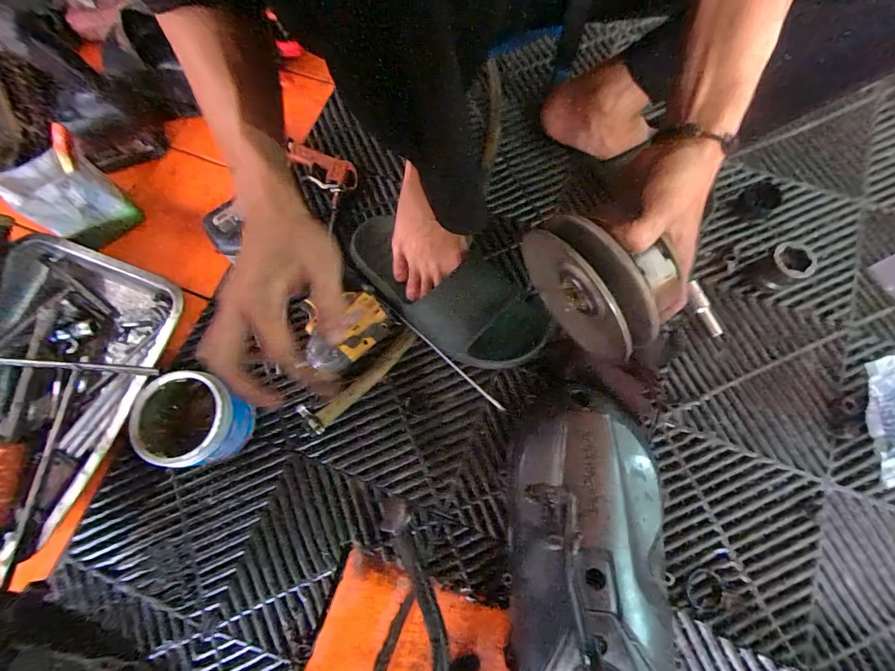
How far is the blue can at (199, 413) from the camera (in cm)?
45.4
